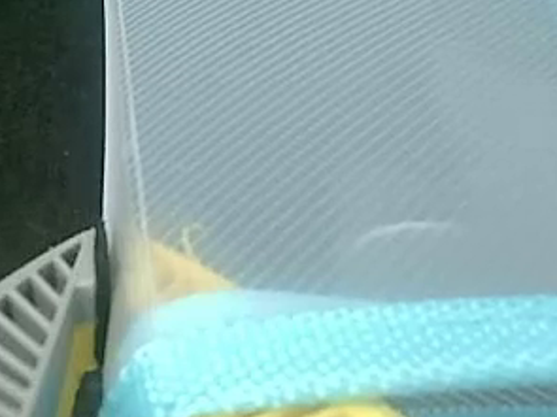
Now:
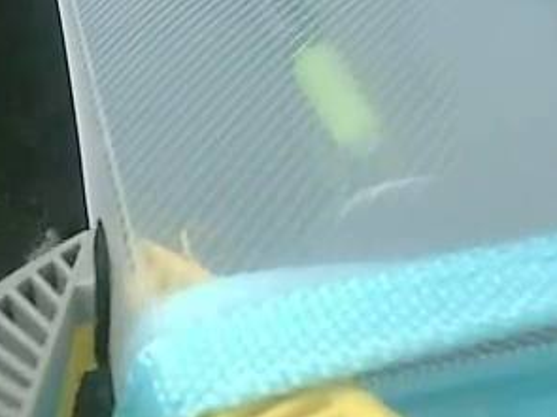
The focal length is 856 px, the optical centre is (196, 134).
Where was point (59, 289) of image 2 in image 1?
on the gripper
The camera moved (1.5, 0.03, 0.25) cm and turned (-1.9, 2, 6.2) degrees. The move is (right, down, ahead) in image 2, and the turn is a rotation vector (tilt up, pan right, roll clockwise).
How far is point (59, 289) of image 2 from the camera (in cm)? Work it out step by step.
In image 1: it moves with the camera, so can't triangulate
Depth ≈ 12.6 cm
